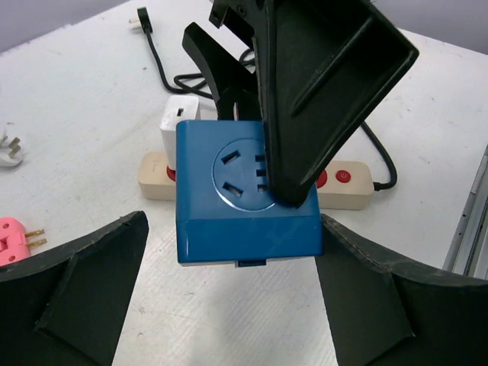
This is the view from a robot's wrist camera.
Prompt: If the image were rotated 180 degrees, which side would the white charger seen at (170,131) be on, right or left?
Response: right

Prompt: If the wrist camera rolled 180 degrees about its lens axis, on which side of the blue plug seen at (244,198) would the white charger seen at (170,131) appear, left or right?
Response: right

